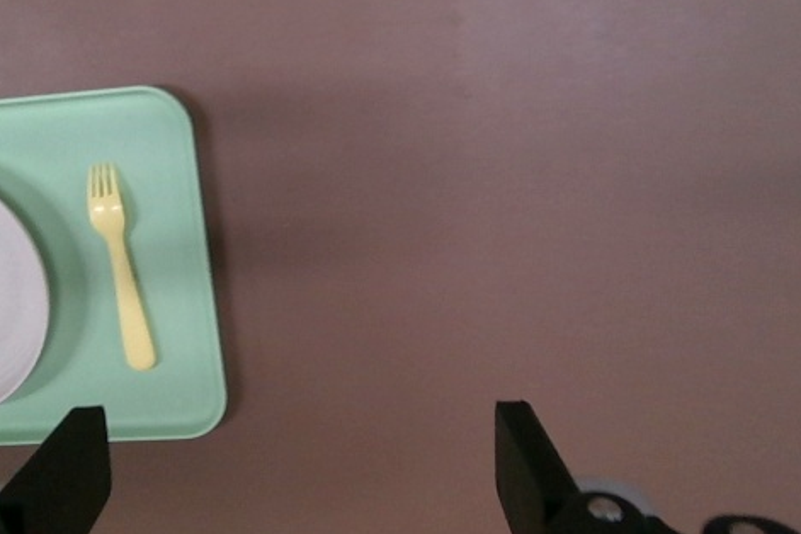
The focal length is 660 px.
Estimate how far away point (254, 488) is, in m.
0.509
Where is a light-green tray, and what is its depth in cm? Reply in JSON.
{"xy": [29, 148], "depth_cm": 47.2}
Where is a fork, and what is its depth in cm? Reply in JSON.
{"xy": [106, 203], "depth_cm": 47.1}
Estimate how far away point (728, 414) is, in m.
0.468
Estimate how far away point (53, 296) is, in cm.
49.1
